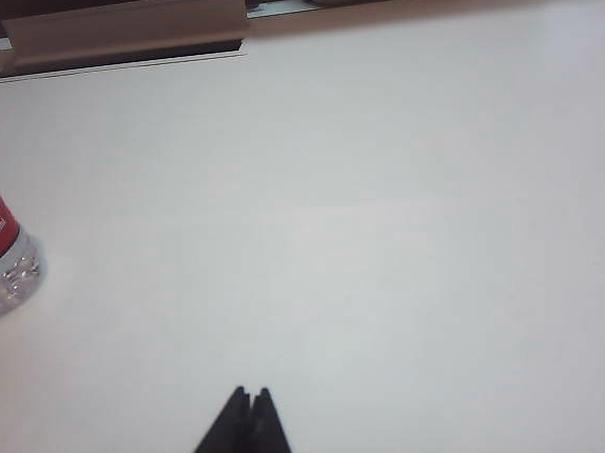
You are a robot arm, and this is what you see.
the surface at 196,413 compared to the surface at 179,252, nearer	The surface at 196,413.
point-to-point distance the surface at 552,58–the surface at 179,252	406 mm.
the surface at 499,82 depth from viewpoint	448 mm.
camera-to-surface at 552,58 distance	474 mm.
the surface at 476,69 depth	478 mm.
